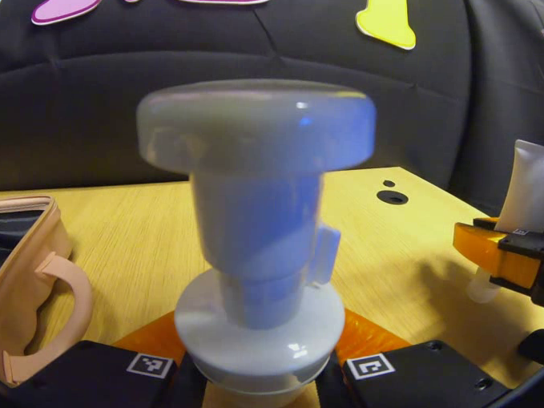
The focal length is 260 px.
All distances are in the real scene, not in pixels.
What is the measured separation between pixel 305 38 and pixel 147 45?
0.232 m

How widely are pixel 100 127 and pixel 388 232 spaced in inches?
17.46

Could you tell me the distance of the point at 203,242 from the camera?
6.2 centimetres

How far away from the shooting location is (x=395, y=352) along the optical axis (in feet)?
0.243

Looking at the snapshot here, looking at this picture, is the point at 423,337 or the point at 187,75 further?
the point at 187,75

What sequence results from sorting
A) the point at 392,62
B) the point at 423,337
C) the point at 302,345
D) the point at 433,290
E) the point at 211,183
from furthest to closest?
the point at 392,62, the point at 433,290, the point at 423,337, the point at 302,345, the point at 211,183

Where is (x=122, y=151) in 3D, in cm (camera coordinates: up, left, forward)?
(8.7, 23.2, 34.9)

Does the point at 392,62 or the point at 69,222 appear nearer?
the point at 69,222

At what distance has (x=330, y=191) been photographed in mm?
421

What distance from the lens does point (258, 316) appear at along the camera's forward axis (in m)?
0.071

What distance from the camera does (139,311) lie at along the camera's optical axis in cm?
18.3

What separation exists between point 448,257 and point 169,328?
0.310m

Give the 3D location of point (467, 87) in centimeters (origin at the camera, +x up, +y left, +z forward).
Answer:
(33.1, -52.2, 46.9)

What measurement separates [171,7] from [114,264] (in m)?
0.370

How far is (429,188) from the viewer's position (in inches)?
17.67

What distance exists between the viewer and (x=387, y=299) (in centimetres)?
21.1

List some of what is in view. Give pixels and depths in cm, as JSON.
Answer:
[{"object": "pale wood desk", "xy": [135, 240], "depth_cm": 27.3}, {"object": "pump bottle", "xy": [255, 224], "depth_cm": 5.3}]

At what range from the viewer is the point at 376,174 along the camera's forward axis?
49.6 cm
